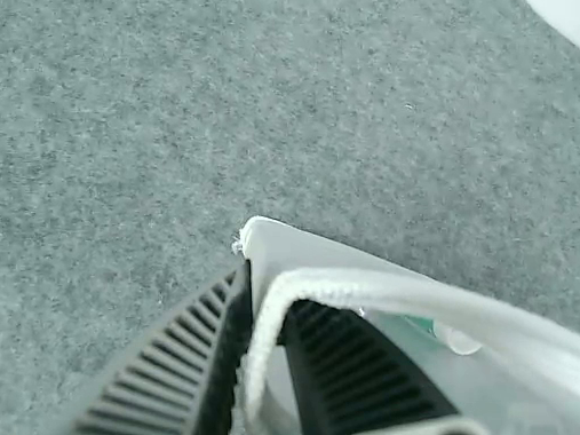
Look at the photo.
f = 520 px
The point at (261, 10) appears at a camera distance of 13.7 inches.
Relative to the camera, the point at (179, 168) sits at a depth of 11.9 inches.
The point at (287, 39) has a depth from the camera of 13.5 inches.
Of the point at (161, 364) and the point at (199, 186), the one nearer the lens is the point at (161, 364).
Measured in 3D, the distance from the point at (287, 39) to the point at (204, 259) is 6.2 inches.
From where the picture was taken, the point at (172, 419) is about 3.3 inches away.
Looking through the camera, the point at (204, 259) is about 11.3 inches away.
